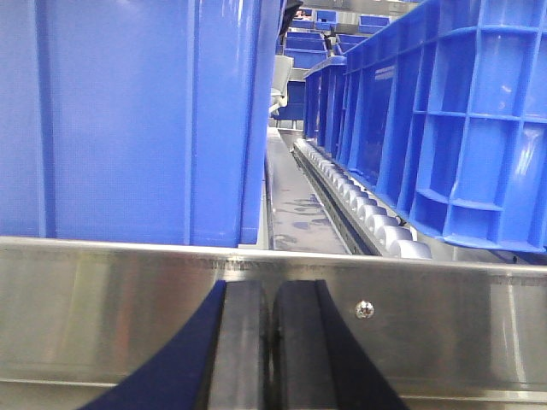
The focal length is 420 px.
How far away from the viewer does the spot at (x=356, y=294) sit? 0.231 meters.
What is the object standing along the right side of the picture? It is a blue plastic crate or bin with raised ribs on its side.
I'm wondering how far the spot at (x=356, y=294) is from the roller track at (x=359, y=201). 0.206 meters.
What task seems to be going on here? The gripper seems to be working at a metal station where plastic bins are handled.
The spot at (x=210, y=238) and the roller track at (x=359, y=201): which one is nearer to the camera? The spot at (x=210, y=238).
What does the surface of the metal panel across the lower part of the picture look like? Shiny, brushed metal
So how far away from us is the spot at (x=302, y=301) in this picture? 0.097 meters.
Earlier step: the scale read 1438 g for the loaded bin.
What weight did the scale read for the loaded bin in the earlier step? The scale read 1438 g for the loaded bin.
